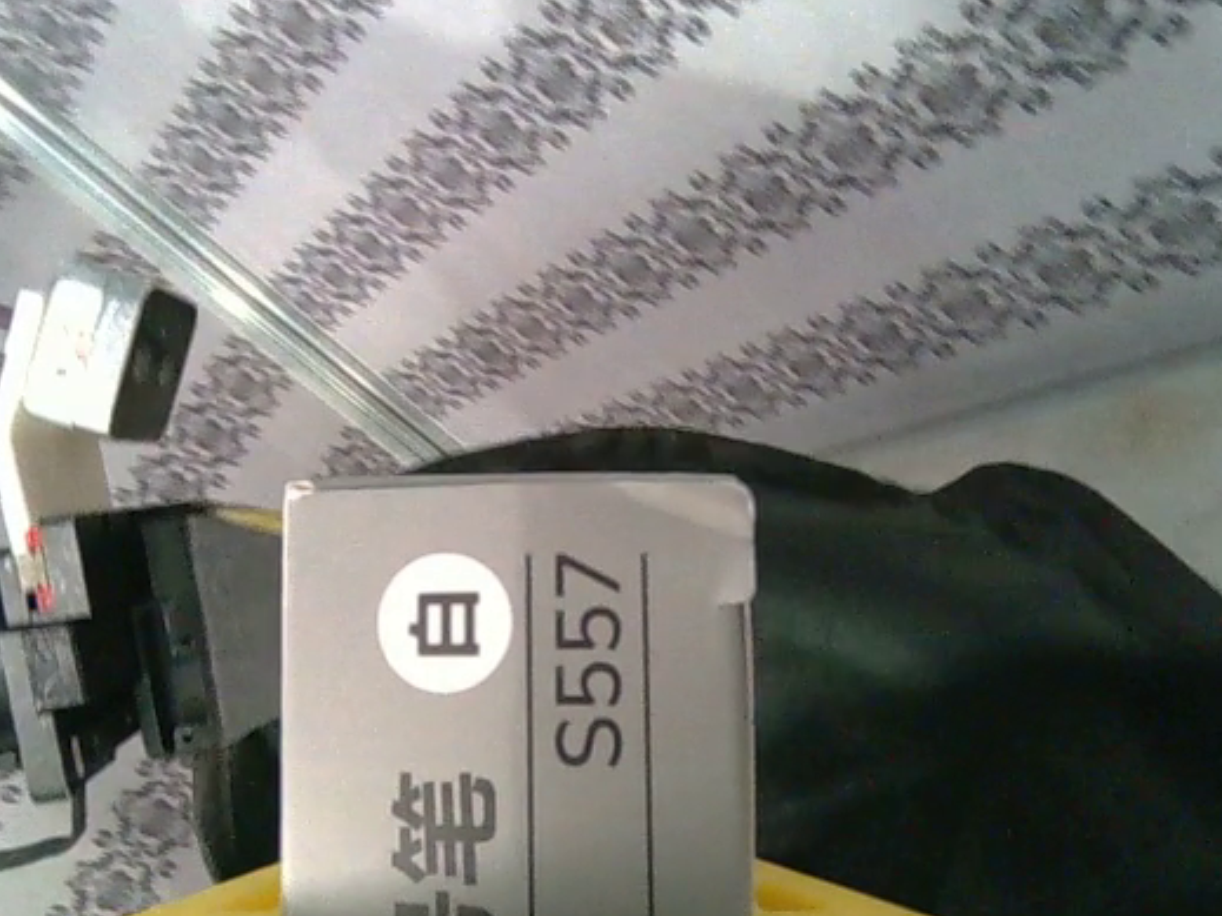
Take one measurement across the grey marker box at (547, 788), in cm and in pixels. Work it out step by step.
True size ≈ 3.2 cm
Edges: (286, 788), (752, 788)
Apparent size = 752 - 286 = 466 px
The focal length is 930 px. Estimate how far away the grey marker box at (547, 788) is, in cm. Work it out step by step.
Distance = focal length * true size / apparent size = 930 * 3.2 / 466 = 6.4 cm
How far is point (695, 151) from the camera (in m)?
0.57
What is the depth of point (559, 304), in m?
0.72
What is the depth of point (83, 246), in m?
0.77
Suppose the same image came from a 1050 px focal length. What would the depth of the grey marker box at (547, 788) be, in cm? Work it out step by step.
Distance = focal length * true size / apparent size = 1050 * 3.2 / 466 = 7.2 cm
